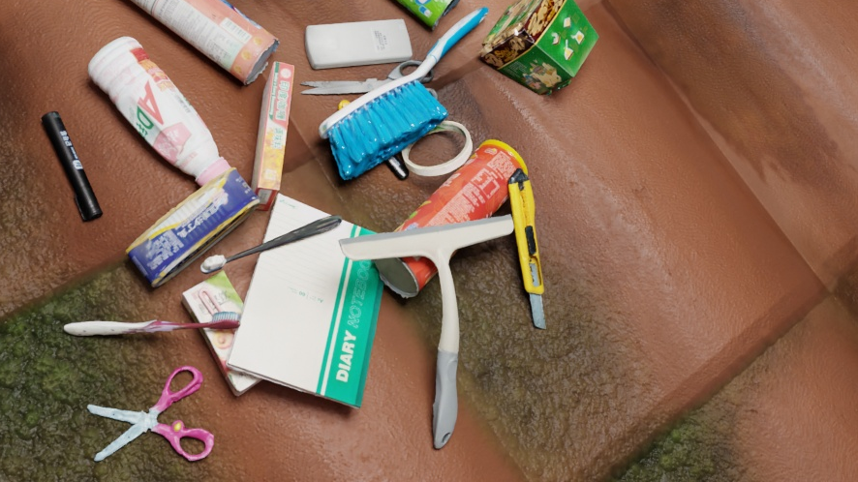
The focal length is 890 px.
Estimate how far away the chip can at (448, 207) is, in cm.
103.5
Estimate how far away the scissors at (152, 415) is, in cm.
91.2
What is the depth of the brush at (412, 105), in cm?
109.7
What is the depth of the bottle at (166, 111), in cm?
100.9
